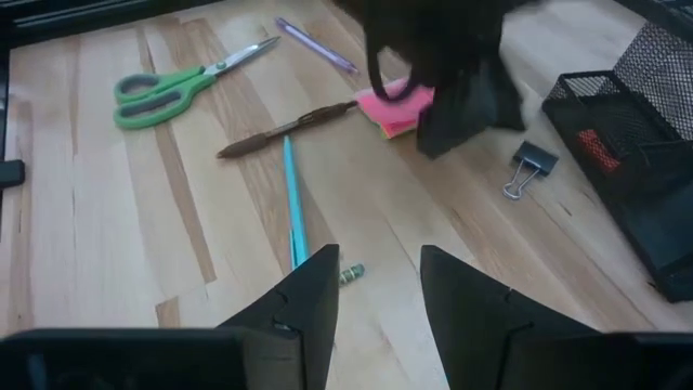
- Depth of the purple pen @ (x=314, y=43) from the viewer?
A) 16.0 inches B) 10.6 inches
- A
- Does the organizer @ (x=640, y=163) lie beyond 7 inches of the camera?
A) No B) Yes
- B
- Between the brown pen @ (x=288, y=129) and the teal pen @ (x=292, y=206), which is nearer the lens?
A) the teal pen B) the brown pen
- A
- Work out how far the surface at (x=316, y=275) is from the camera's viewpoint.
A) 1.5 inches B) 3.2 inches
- B
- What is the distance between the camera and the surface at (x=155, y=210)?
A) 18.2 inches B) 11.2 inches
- B
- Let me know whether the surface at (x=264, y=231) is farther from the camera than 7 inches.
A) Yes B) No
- A
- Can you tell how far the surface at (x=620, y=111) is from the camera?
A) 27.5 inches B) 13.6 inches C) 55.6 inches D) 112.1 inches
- B
